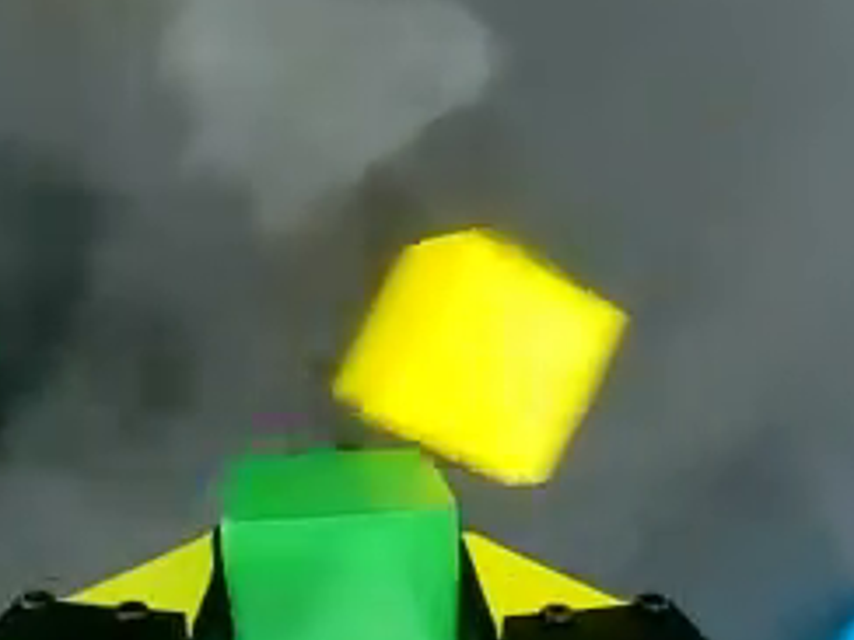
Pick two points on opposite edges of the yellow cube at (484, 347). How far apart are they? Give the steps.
Actual size ≈ 3.1 cm
Endpoints: (431, 449), (531, 257)
Size in the image = √((531 − 431)² + (449 − 257)²) = 216 px
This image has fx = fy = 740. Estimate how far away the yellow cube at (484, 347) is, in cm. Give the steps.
Depth = focal length × actual size / size in the image = 740 × 3.1 / 216 = 10.6 cm
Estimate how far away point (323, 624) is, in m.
0.08
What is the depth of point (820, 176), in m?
0.15
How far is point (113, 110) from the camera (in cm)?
12.2
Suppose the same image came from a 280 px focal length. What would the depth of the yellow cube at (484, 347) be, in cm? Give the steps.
Depth = focal length × actual size / size in the image = 280 × 3.1 / 216 = 4.0 cm
